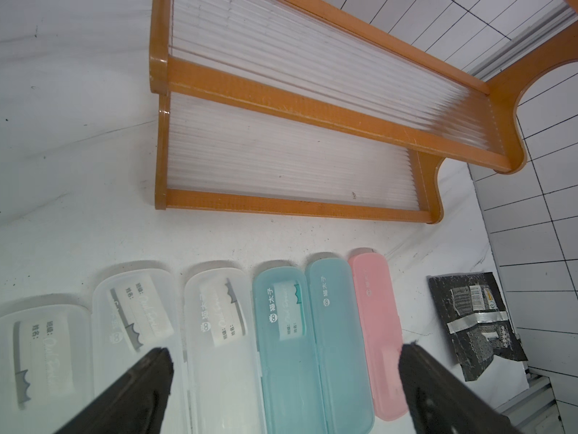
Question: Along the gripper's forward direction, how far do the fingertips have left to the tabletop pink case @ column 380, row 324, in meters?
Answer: 0.208 m

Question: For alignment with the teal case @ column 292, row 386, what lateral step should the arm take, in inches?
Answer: right by 0.8 in

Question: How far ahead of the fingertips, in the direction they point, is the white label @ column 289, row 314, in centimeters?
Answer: 16.9 cm

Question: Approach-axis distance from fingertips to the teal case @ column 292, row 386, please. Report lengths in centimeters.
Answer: 11.6 cm

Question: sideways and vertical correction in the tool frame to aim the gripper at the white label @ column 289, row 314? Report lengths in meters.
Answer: right by 0.019 m, then down by 0.162 m

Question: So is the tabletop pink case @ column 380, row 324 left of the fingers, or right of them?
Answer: right

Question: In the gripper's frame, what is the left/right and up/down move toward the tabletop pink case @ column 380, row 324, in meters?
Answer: right by 0.166 m, then down by 0.225 m

